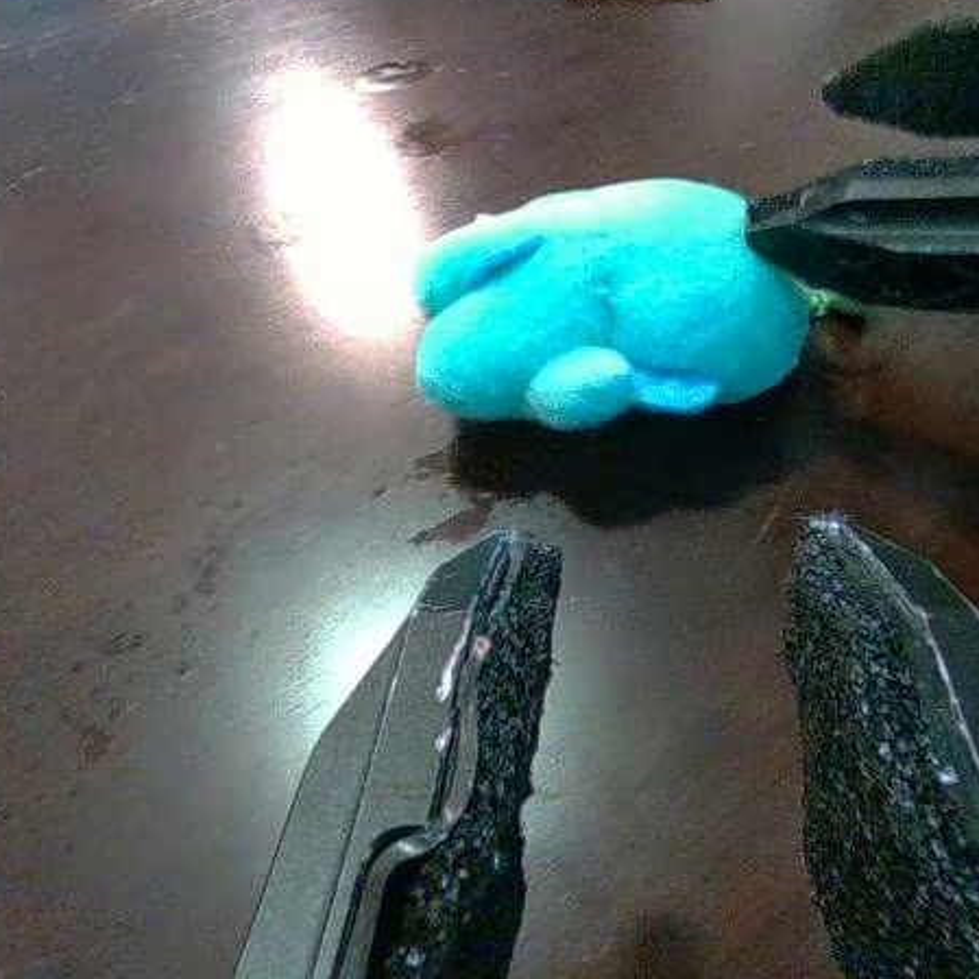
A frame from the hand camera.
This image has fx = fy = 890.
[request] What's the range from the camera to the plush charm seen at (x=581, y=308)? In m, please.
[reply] 0.196
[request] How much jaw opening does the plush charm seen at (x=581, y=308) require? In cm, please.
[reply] 5.2
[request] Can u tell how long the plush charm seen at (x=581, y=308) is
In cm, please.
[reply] 8.4
